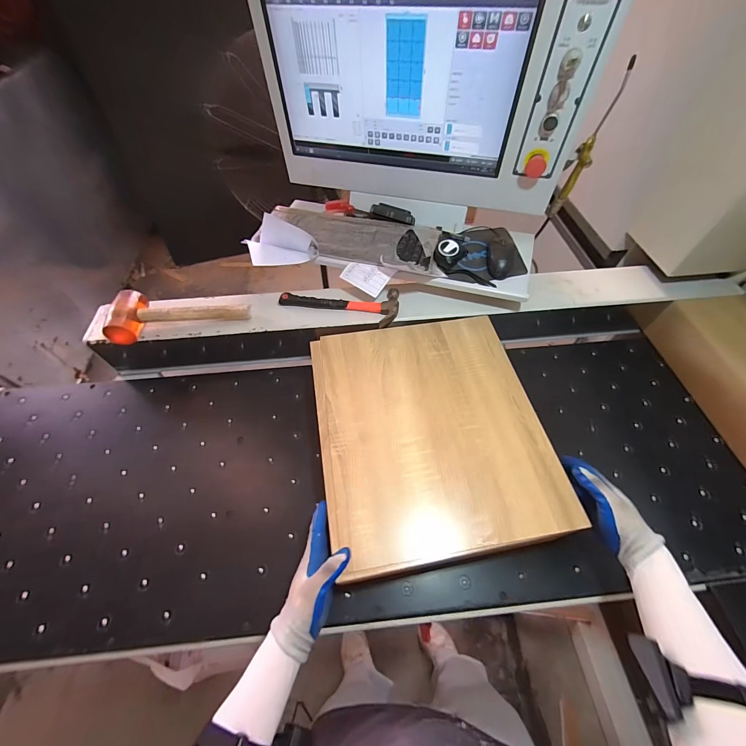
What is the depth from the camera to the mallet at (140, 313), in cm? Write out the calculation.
Edge pixels: (107, 317), (250, 317)
Actual span parallel to the image plane ≈ 31.4 cm
Span in pixels = 250 − 107 = 143 px
Focal length ≈ 330 px
Distance = focal length × actual span / span in pixels = 330 × 31.4 / 143 = 72.5 cm
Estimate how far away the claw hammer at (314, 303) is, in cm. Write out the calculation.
Edge pixels: (278, 303), (399, 300)
Actual span parallel to the image plane ≈ 27.9 cm
Span in pixels = √((399 − 278)² + (303 − 300)²) = 121 px
Distance = focal length × actual span / span in pixels = 330 × 27.9 / 121 = 76.1 cm
